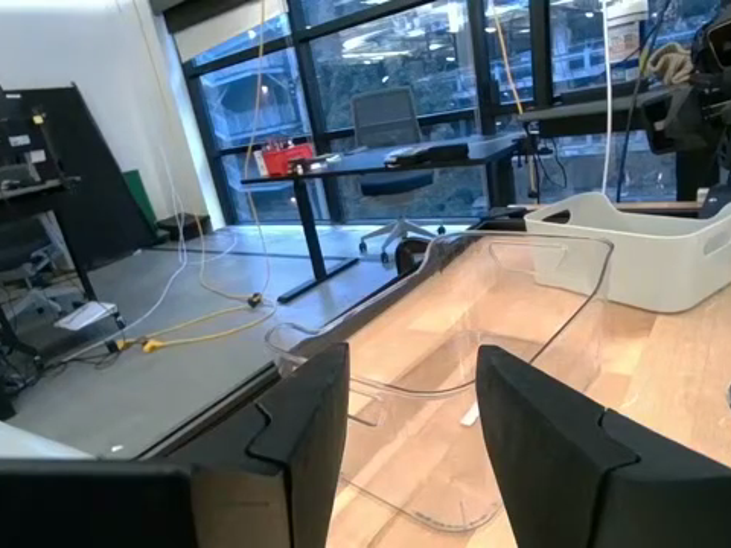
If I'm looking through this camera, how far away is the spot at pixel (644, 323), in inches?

Around 18.6 inches.

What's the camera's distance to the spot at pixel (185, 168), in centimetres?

Around 492.0 centimetres.

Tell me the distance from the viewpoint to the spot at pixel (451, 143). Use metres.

Around 2.268 metres.

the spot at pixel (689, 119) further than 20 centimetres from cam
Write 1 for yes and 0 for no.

1

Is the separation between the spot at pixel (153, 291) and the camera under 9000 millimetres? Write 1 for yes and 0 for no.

1

